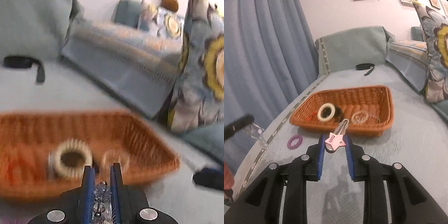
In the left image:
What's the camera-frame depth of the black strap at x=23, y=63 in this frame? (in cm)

roughly 94.2 centimetres

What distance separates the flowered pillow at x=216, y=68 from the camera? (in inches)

roughly 21.0 inches

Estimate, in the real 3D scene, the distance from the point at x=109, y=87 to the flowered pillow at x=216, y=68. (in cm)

roughly 39.5 centimetres

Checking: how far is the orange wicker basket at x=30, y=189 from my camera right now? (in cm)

roughly 23.0 centimetres

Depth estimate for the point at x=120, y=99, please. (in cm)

roughly 77.5 centimetres

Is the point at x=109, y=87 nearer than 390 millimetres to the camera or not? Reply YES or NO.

NO

